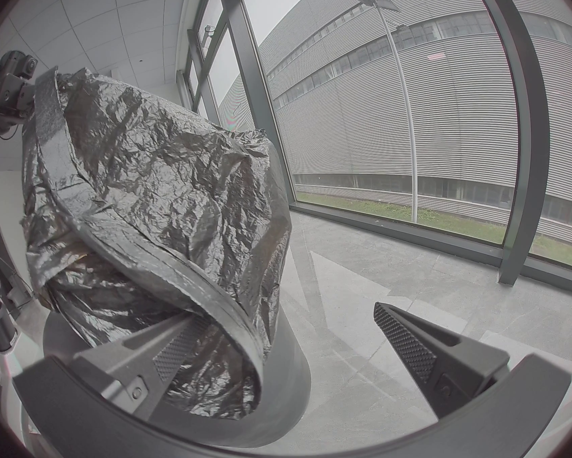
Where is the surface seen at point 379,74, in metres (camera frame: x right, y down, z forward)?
(0.364, -0.594, 0.476)

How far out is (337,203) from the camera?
101.8 centimetres

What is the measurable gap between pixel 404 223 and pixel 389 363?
0.58 metres

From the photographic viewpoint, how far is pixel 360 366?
320 millimetres

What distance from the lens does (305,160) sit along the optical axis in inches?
42.18

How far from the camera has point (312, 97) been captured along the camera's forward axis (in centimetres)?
78.9

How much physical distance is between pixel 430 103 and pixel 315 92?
1.879 ft

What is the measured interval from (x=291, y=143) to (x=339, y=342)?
3.725ft

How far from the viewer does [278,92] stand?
3.174 ft

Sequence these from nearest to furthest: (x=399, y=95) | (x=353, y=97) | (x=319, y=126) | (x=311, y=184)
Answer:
(x=399, y=95) → (x=353, y=97) → (x=319, y=126) → (x=311, y=184)

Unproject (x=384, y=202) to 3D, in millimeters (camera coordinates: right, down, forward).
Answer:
(470, -122, 760)

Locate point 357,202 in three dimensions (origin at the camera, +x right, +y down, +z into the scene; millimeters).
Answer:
(389, -139, 893)

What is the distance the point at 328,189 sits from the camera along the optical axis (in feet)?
3.36

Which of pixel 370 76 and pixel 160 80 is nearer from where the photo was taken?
pixel 370 76

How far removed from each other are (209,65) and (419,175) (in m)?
2.61

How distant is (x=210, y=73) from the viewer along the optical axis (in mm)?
1622

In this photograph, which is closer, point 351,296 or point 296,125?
point 351,296

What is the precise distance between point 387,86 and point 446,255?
2.208 feet

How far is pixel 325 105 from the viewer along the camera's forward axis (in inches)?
29.79

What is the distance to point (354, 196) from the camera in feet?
2.92

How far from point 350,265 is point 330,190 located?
1.743 feet

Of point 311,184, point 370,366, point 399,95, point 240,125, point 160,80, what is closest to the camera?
point 370,366

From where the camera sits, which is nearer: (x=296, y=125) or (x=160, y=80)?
(x=296, y=125)
